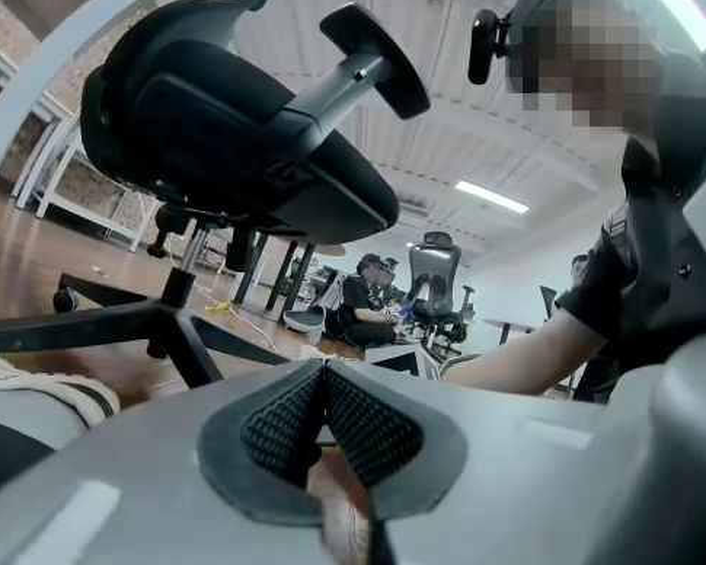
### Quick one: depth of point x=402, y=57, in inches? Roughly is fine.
9 inches.

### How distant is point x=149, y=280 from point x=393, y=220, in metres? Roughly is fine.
1.41 metres.

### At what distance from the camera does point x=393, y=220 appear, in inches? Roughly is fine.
16 inches.

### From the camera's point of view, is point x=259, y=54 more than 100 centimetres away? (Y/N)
Y.

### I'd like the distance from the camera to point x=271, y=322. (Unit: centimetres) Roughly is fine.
150 centimetres.

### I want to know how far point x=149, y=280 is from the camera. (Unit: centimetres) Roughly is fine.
98 centimetres.

